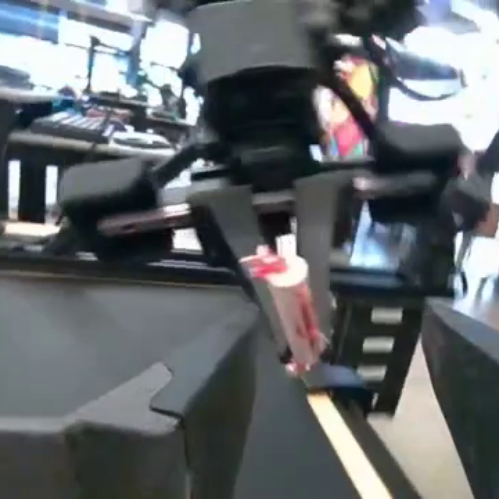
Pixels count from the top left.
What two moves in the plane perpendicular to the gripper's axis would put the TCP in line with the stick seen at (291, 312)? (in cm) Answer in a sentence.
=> To line the gripper up with the stick seen at (291, 312) in its own frame, it should move 1.3 centimetres left and 2.2 centimetres down.
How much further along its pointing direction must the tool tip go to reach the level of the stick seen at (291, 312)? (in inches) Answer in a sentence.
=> Only counting the approach direction, the stick seen at (291, 312) is forward of the fingertip plane by 2.1 inches.
